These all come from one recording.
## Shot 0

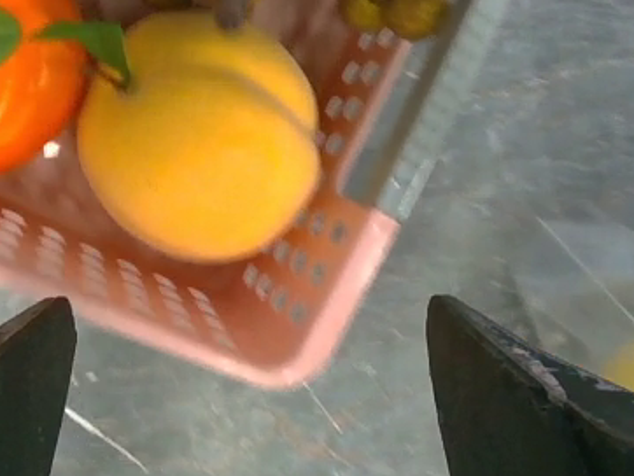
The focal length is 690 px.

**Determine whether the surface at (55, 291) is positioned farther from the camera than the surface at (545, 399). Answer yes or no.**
Yes.

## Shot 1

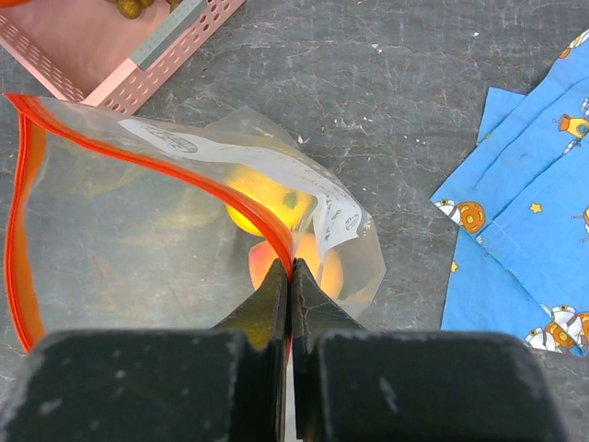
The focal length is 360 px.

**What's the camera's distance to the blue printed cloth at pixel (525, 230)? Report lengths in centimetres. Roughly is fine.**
Roughly 38 cm.

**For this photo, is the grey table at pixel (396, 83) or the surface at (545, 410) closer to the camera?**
The surface at (545, 410).

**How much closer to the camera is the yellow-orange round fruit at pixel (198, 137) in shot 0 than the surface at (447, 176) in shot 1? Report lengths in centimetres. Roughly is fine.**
19 cm.

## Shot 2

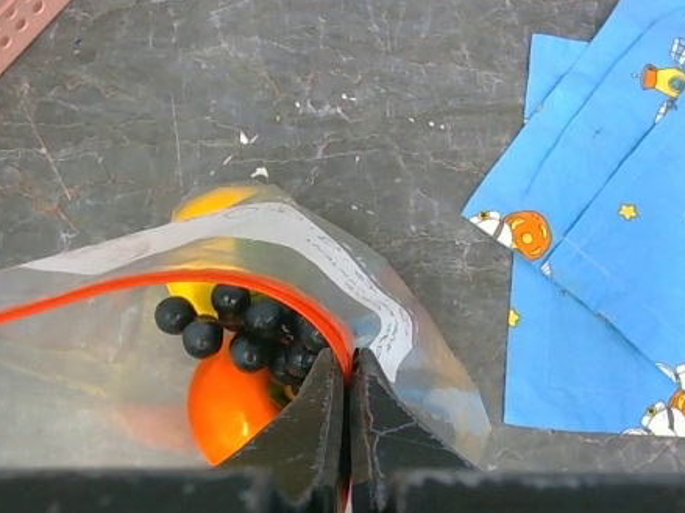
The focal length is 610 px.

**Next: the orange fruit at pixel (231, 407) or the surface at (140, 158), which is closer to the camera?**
The orange fruit at pixel (231, 407).

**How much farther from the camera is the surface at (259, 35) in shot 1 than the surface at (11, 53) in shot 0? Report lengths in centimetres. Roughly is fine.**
19 cm.

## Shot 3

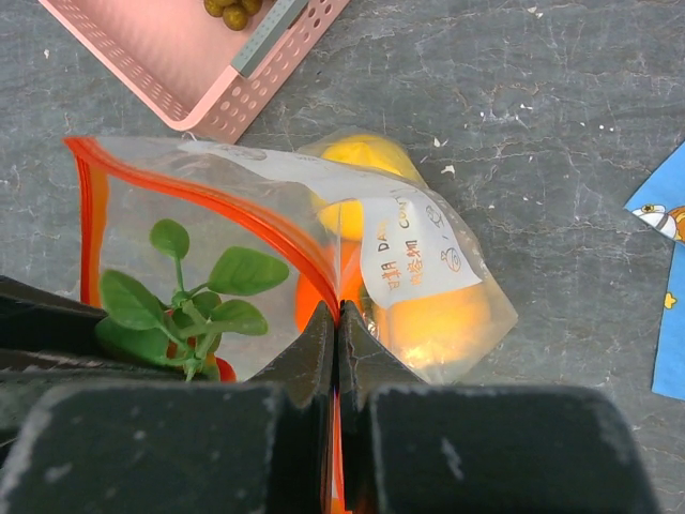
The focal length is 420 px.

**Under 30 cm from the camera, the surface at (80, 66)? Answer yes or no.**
No.

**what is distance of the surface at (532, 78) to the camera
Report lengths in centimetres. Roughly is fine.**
Roughly 33 cm.

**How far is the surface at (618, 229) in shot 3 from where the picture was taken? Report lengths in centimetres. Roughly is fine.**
Roughly 32 cm.

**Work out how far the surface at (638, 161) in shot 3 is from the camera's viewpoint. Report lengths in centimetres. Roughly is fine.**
Roughly 31 cm.

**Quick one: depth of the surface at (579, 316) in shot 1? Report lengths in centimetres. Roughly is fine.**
Roughly 37 cm.

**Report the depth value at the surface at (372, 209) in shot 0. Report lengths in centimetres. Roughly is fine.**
Roughly 21 cm.

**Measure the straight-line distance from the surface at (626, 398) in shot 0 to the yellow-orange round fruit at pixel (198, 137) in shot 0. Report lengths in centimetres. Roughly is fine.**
Roughly 13 cm.

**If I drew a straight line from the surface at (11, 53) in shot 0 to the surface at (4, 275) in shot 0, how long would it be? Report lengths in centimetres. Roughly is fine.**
Roughly 6 cm.

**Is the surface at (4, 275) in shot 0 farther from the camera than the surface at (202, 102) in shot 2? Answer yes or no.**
No.

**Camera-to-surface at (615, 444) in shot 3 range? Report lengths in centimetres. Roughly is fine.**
Roughly 3 cm.

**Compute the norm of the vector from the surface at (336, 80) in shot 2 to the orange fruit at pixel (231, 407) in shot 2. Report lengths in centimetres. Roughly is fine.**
Roughly 23 cm.

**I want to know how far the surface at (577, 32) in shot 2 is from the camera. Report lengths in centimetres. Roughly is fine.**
Roughly 43 cm.

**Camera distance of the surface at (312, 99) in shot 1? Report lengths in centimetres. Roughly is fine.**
Roughly 38 cm.

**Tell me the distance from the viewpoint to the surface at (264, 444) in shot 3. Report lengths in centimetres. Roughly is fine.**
Roughly 3 cm.

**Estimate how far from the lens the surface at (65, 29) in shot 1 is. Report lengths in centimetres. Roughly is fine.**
Roughly 37 cm.

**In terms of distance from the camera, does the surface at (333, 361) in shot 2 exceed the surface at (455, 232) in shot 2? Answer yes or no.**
No.

